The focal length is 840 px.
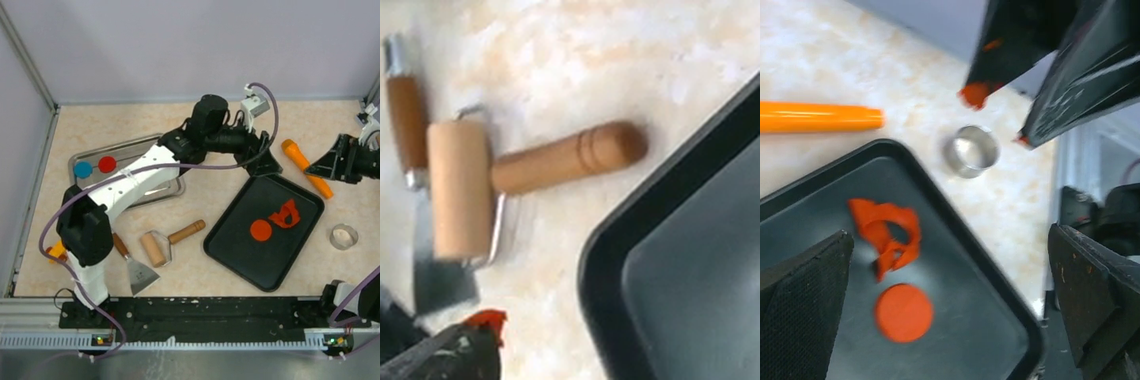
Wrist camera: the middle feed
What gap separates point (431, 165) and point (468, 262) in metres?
0.10

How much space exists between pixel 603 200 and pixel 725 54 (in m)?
0.12

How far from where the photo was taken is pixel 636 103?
0.51 metres

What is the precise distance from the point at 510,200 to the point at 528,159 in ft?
0.23

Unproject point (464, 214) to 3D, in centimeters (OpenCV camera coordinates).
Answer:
(-6.9, 1.7, 59.3)

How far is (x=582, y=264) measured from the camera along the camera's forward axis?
0.50 meters

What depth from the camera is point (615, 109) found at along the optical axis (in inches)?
20.60

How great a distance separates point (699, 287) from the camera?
462mm

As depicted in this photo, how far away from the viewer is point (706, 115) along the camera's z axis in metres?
0.47

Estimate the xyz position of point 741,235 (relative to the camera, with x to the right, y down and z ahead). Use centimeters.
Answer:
(9.2, 2.4, 44.1)

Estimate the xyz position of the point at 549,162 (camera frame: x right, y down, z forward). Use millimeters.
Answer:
(-10, -17, 526)

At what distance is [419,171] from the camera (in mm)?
672

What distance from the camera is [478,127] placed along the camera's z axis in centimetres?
60.8

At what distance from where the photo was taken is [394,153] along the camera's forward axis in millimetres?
731

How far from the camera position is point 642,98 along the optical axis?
0.51 metres
